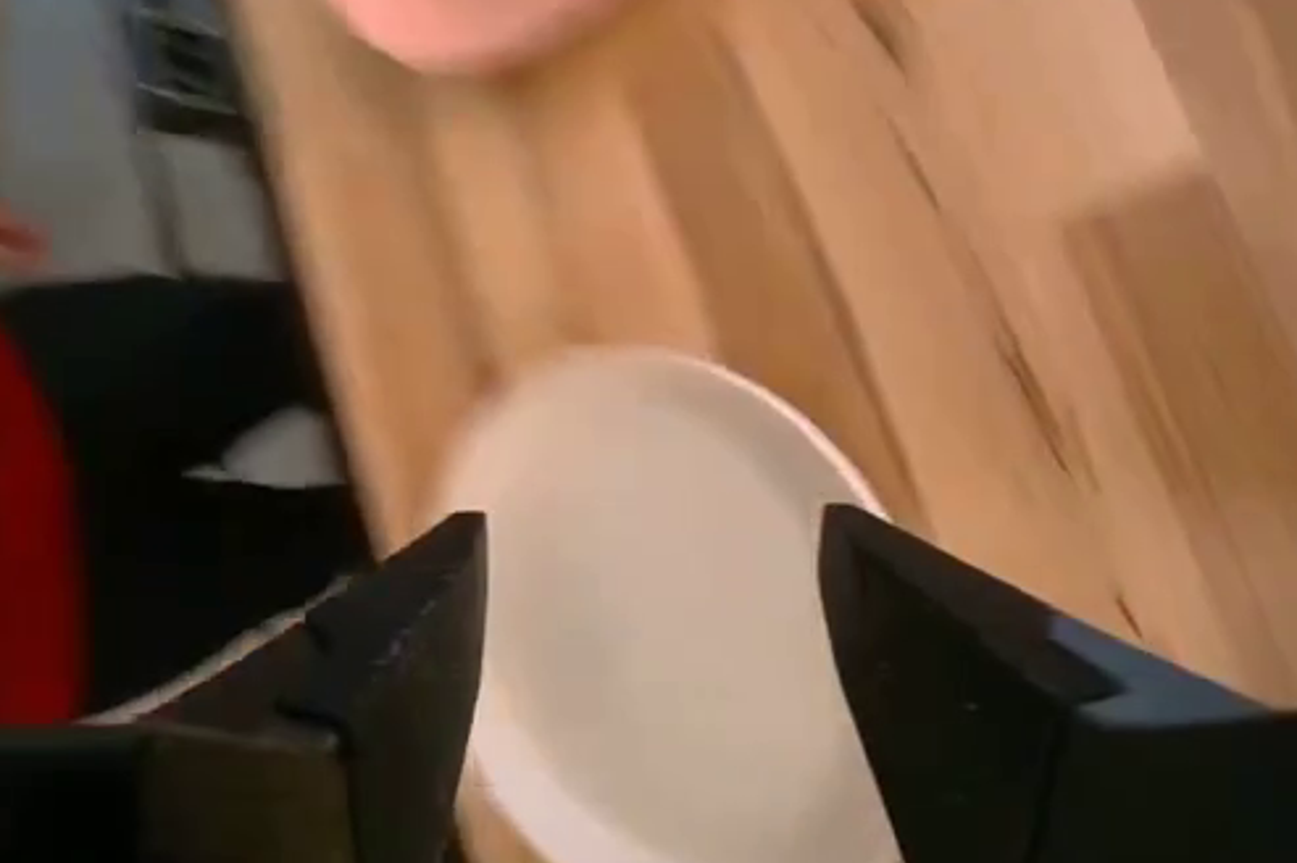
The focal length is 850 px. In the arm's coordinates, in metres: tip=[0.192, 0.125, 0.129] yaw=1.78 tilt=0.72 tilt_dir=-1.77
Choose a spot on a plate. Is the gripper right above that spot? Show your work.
Plate: pixel (666, 748)
Spot straight below the gripper: (970, 428)
Error right in the picture ≈ -0.094 m
Error up in the picture ≈ -0.120 m
Picture right, in the arm's axes = (cos(yaw), sin(yaw)) = (cos(1.78), sin(1.78)) = (-0.208, 0.978)
Picture up, in the arm's axes = (-sin(yaw), cos(yaw)) = (-0.978, -0.208)
Move = error right · picture right + error up · picture up = -0.094 · (-0.208, 0.978) + (-0.120) · (-0.978, -0.208) = (0.137, -0.067) m
Target = tip + move = (0.192, 0.125) + (0.137, -0.067) = (0.329, 0.058) m
Distance to move = √(0.137² + (-0.067)²) = 0.153 m
Lined up (within 0.02 m)? 0.153 ≥ 0.02, so no
